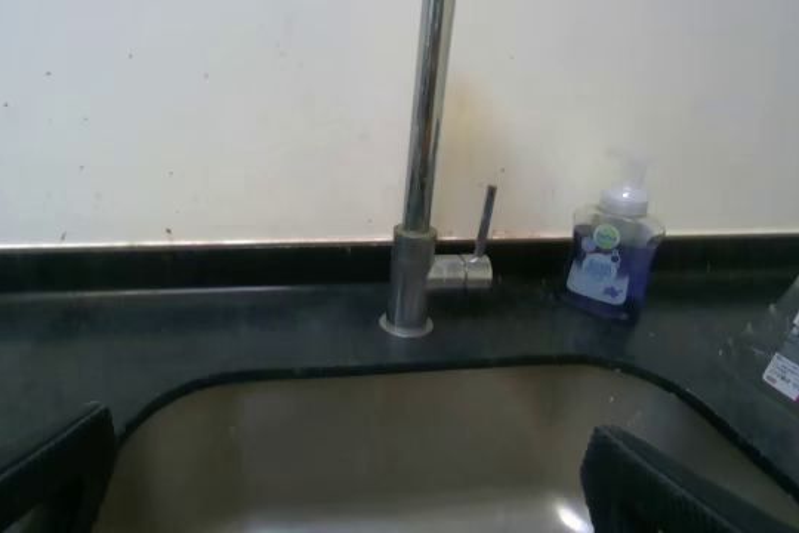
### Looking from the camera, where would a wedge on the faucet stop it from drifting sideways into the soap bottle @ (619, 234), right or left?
right

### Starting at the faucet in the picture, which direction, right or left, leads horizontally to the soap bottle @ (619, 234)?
right

